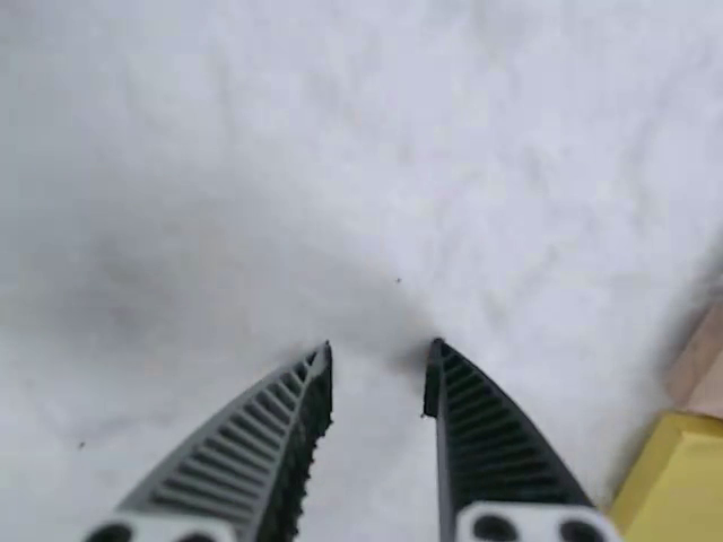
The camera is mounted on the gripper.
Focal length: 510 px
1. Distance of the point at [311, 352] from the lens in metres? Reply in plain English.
Depth: 0.120 m.
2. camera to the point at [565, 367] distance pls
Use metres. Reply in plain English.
Somewhere near 0.125 m.
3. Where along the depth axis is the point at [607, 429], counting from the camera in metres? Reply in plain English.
About 0.134 m from the camera.
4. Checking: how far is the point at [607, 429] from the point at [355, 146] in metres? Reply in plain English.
~0.098 m
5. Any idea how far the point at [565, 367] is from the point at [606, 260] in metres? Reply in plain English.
Approximately 0.029 m.
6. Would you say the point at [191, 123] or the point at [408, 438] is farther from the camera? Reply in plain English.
I'd go with the point at [408, 438].
